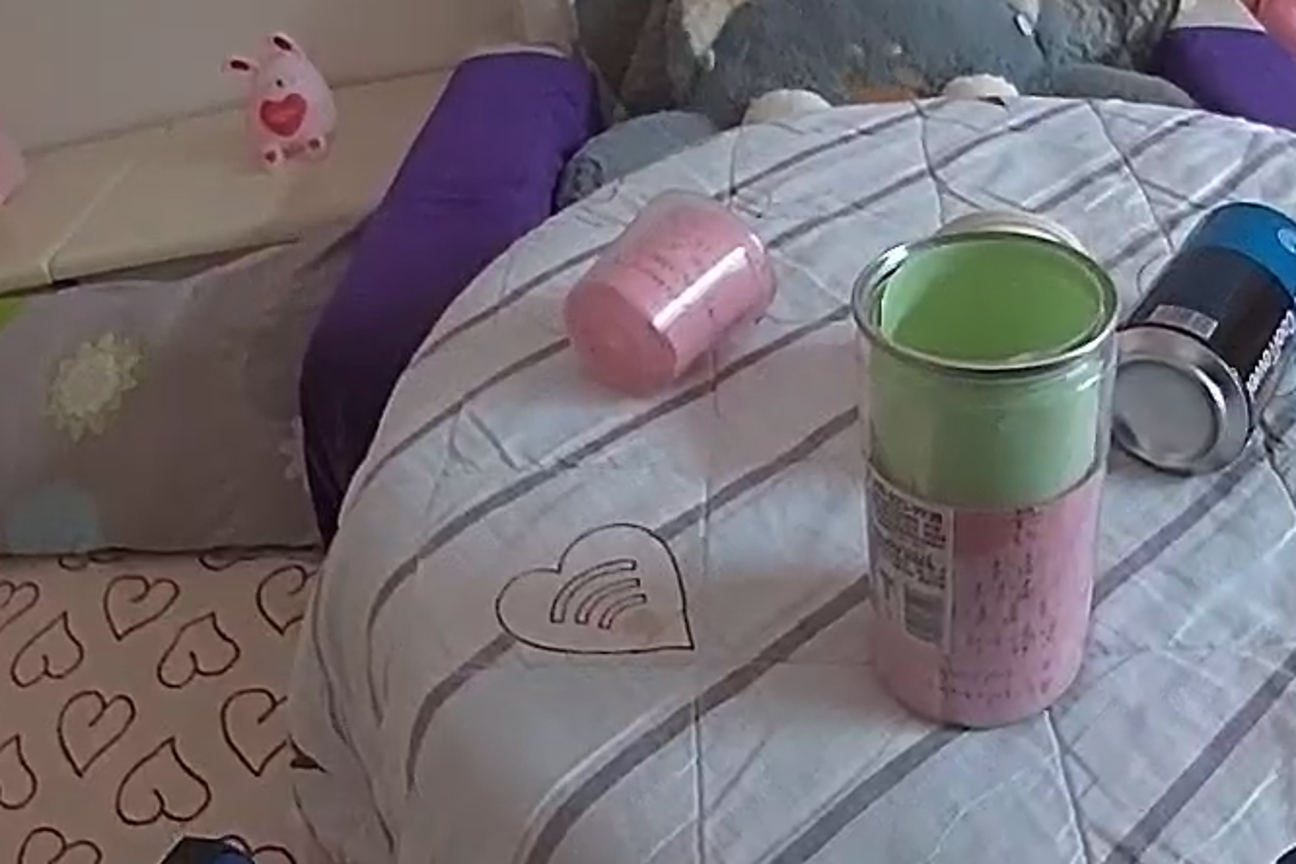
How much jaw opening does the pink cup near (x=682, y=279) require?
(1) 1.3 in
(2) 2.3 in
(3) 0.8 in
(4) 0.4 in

2

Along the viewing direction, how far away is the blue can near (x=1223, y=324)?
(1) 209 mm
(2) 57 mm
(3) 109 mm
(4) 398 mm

4

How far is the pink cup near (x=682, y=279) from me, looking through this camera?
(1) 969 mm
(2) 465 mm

2

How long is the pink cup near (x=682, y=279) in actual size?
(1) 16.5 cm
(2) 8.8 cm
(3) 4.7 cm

2

